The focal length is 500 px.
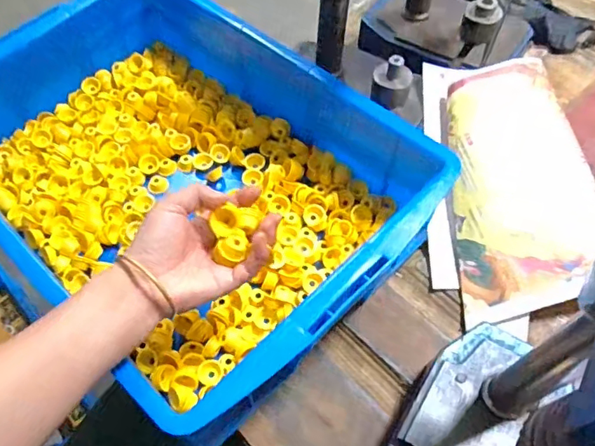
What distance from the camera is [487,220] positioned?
528mm

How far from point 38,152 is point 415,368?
50.4 centimetres

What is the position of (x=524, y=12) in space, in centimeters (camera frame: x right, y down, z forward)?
(30.3, -28.1, 73.7)

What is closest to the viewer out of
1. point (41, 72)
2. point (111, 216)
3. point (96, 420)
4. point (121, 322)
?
point (121, 322)

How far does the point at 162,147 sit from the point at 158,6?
7.75 inches

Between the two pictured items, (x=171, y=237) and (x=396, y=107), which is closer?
(x=171, y=237)

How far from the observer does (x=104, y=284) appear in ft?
1.14

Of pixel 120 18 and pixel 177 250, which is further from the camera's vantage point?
pixel 120 18

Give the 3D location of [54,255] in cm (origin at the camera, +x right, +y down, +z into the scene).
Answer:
(-26.8, 3.7, 52.9)

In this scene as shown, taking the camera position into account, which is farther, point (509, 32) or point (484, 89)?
point (509, 32)

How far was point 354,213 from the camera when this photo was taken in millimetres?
559

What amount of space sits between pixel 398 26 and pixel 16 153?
51.8cm

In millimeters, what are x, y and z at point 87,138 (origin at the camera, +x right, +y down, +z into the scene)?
(-264, -103, 619)

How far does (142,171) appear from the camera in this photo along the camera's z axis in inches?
23.38

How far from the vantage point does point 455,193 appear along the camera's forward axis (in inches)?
22.19

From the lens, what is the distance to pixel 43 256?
53.3cm

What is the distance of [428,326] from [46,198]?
0.45 meters

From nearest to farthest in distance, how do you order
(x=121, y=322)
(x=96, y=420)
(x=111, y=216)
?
1. (x=121, y=322)
2. (x=96, y=420)
3. (x=111, y=216)

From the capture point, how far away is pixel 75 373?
316 mm

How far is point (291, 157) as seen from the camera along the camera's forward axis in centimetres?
59.8

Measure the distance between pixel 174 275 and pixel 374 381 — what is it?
9.18 inches

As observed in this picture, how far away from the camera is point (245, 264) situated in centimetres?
39.5

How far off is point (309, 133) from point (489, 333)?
28.9cm
